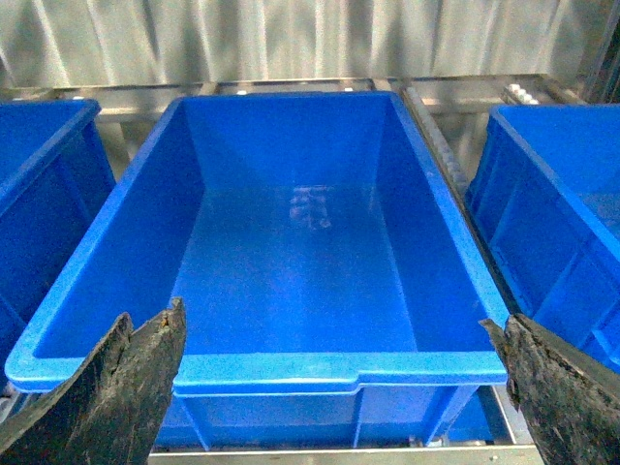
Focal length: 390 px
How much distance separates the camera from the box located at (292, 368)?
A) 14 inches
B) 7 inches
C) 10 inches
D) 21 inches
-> C
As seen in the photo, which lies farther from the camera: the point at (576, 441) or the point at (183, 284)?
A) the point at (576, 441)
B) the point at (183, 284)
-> B
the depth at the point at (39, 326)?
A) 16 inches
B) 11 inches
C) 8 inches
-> B
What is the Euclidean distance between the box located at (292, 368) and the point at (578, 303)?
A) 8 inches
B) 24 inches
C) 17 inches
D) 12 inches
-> D
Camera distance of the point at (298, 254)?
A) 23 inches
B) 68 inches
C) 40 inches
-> A
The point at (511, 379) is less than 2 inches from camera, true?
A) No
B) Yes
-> A
